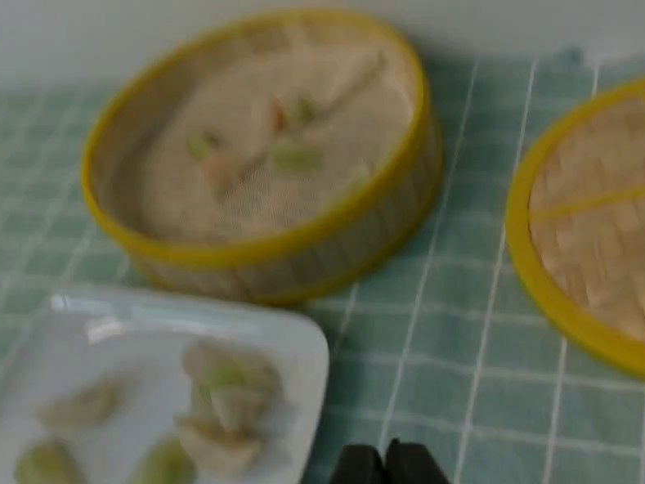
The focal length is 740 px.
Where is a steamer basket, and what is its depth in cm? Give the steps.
Position in the image: (279, 268)
Edges: (96, 223), (430, 105)
Size in pixels = sqrt((430 - 96)**2 + (223 - 105)**2) = 354 px
Physical size ~ 23.9 cm
Depth = focal length * physical size / size in pixels = 740 * 23.9 / 354 = 50.0 cm
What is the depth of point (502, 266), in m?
0.482
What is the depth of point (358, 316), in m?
0.488
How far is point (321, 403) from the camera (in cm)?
43.2
